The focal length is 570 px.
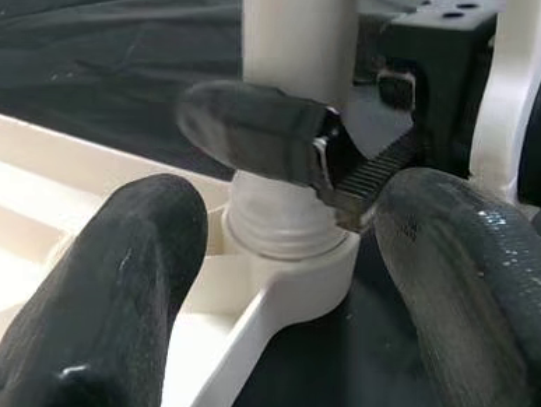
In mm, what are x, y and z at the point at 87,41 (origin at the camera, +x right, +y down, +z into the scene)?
(-167, -148, 501)

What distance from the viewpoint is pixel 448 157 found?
15.2cm

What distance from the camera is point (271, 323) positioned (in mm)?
230

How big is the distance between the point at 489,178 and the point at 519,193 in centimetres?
1.1

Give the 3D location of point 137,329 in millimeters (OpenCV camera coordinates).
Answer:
(-15, 14, 63)

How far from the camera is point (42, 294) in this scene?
6.6 centimetres

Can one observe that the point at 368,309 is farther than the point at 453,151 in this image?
Yes

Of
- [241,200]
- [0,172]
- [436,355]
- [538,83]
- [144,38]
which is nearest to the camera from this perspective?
[436,355]

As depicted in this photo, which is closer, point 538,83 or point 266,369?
point 538,83

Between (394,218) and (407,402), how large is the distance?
15.0 cm

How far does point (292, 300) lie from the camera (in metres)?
0.231

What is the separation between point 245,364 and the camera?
0.217 metres

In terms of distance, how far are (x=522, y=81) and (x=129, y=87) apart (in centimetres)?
34.6

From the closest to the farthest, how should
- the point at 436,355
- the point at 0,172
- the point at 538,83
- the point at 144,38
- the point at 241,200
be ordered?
the point at 436,355
the point at 538,83
the point at 241,200
the point at 0,172
the point at 144,38

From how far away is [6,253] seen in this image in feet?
0.875

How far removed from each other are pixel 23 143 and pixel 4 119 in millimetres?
17

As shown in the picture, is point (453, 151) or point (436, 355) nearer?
point (436, 355)

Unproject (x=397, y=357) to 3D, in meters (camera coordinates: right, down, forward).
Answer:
(0.051, 0.061, 0.235)

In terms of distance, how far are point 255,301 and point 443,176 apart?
0.442ft

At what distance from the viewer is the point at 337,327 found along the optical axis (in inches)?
9.71

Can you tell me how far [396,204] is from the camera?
0.091m

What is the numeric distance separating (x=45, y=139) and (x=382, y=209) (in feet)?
0.818

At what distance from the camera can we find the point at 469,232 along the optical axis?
72 mm
